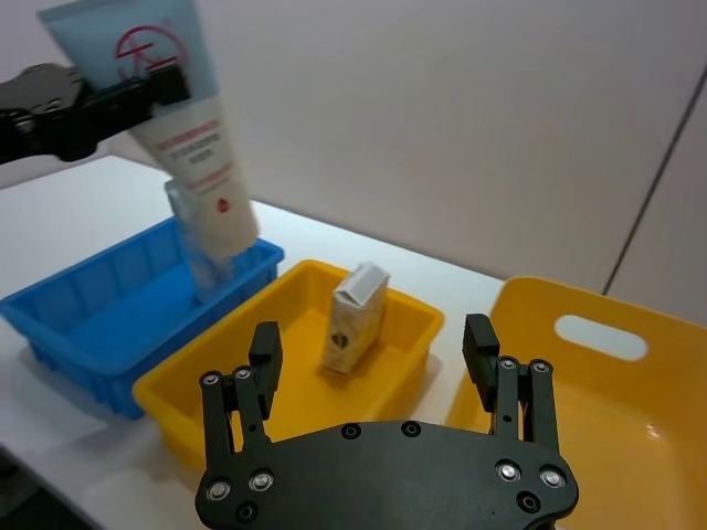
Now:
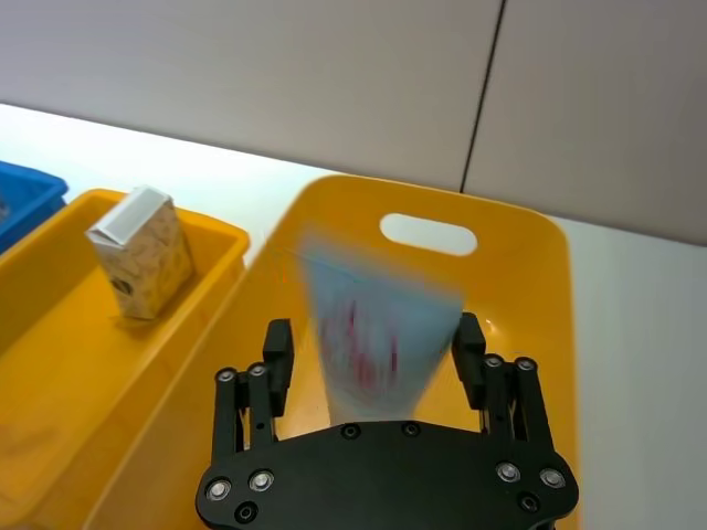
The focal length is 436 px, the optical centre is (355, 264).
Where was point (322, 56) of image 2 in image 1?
[496, 181]
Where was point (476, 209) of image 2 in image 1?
[652, 321]
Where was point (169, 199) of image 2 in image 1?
[387, 276]
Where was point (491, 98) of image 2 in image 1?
[644, 231]
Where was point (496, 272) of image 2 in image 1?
[661, 380]
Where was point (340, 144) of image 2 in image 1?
[492, 252]
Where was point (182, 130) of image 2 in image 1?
[350, 223]
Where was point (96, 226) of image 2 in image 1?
[343, 288]
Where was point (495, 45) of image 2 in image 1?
[655, 191]
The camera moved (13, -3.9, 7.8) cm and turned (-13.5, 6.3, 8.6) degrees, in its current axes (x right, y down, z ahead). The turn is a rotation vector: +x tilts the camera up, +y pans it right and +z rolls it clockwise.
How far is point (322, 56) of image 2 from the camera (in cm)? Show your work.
In image 1: (496, 181)
Lens distortion: small
Without the rotation = (496, 181) rotated by (13.5, -6.3, -8.6) degrees = (431, 53)
Shift in x = 431 - 322 = 109 px
Pixels from centre = 431 - 355 = 76 px
Depth = (focal length · move right - pixels from centre · move ahead) / shift = (436 · 13 - 76 · 7.8) / 109 = (5668 - 592.8) / 109 = 5075.2 / 109 = 46.6 cm
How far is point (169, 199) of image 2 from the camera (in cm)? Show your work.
In image 1: (387, 276)
Lens distortion: small
Without the rotation = (387, 276) rotated by (13.5, -6.3, -8.6) degrees = (333, 171)
Shift in x = 333 - 169 = 164 px
Pixels from centre = 333 - 355 = -22 px
Depth = (focal length · move right - pixels from centre · move ahead) / shift = (436 · 13 - (-22) · 7.8) / 164 = (5668 - (-171.6)) / 164 = 5839.6 / 164 = 35.6 cm
